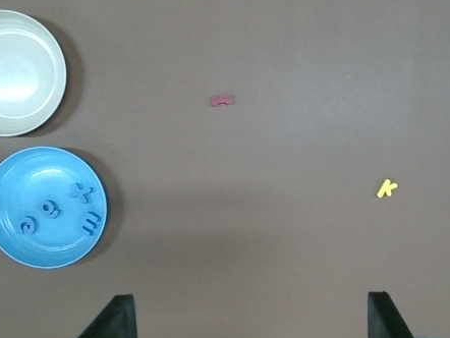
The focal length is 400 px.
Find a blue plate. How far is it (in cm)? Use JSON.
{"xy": [45, 202], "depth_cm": 64.5}
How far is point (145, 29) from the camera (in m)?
0.64
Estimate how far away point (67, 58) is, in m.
0.64
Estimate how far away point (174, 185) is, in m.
0.65
